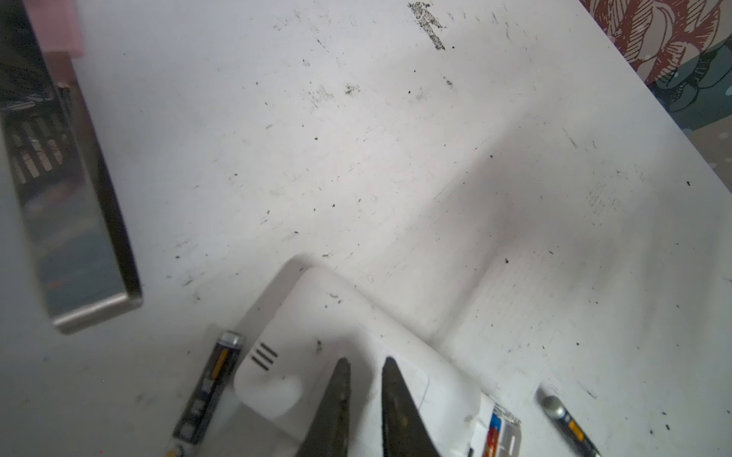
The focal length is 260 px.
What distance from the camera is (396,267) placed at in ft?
0.446

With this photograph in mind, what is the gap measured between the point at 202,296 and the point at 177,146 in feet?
0.214

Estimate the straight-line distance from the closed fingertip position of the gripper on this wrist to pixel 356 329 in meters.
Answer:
0.015

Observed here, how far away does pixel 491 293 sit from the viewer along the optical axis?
0.153 metres

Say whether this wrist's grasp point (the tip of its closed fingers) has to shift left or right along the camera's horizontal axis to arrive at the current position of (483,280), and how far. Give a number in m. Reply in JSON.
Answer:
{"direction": "right", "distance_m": 0.072}

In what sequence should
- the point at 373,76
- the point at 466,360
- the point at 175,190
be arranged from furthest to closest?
the point at 373,76 → the point at 466,360 → the point at 175,190

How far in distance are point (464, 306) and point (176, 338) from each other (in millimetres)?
136

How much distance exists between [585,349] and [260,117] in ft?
0.782

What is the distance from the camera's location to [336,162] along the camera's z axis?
5.61 inches

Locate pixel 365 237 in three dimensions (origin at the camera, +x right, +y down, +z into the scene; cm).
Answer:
(0.1, 0.7, 13.5)

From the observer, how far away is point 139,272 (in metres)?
0.100

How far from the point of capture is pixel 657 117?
1.038 feet

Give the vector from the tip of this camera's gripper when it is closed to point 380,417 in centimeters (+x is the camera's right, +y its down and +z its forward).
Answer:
(0.7, 1.9, 0.4)

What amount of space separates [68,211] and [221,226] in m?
0.046

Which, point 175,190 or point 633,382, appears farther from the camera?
point 633,382

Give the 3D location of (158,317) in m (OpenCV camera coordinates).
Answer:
(-0.079, 0.034, 0.098)

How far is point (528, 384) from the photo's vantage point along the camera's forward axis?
145mm

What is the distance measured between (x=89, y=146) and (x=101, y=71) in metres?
0.041

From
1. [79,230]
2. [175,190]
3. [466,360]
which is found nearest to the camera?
[79,230]

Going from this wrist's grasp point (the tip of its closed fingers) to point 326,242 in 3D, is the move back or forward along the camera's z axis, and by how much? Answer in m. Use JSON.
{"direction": "forward", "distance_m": 0.033}

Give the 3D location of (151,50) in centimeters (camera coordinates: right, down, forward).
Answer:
(-10.5, -8.0, 12.6)

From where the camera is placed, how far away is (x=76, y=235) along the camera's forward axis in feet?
0.280

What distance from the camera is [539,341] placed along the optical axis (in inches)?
6.11

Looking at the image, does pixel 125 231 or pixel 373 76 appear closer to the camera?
pixel 125 231

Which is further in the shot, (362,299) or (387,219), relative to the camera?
(387,219)

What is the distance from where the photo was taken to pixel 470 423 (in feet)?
0.354

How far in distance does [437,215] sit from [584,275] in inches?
4.99
